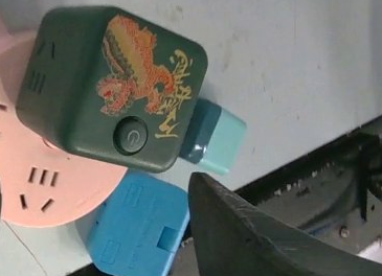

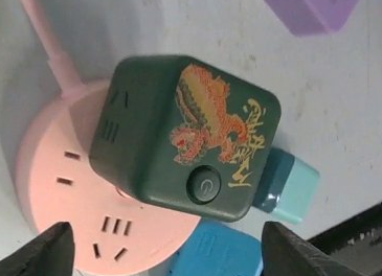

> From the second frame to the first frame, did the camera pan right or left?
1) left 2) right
2
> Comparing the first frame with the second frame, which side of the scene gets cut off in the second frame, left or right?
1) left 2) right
2
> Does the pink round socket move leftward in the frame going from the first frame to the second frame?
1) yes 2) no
2
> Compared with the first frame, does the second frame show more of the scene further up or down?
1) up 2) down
1
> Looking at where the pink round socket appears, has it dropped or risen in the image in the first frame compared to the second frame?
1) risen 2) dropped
1
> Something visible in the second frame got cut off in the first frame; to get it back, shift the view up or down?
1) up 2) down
1
